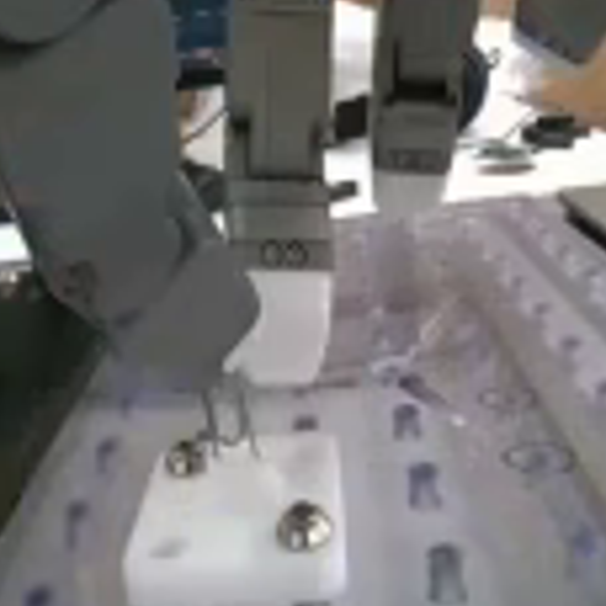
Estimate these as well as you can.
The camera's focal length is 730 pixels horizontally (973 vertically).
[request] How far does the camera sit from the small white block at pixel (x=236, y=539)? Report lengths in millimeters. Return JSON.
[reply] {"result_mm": 135}
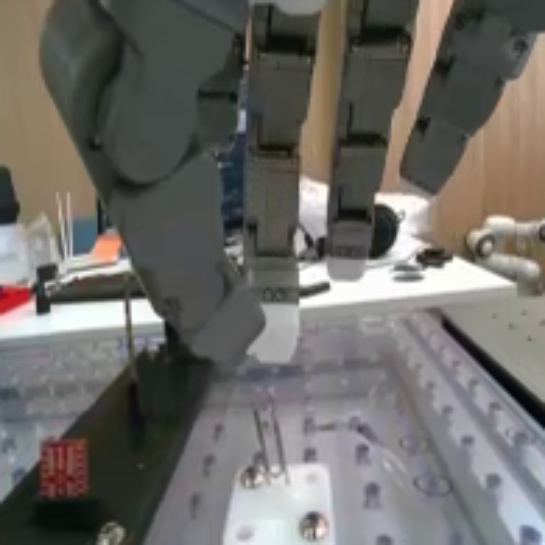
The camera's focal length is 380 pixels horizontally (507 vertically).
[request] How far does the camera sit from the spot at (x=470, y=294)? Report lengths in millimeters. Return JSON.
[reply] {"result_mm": 626}
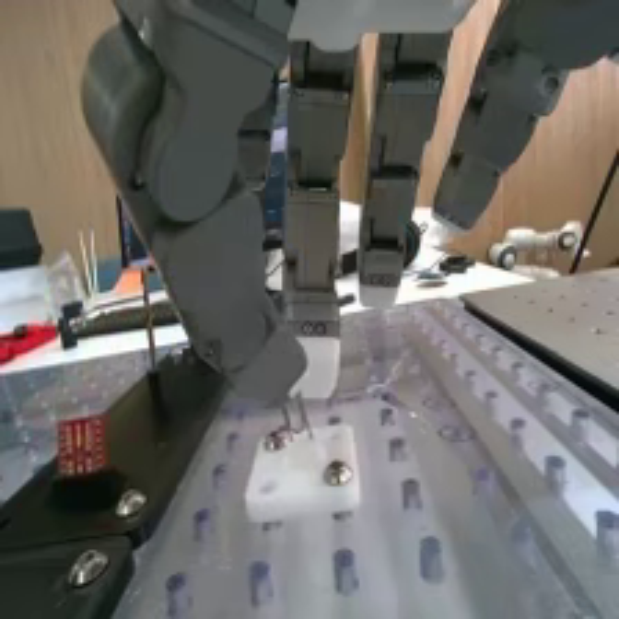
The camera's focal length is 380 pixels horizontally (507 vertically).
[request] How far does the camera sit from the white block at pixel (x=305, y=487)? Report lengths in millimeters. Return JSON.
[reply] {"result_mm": 130}
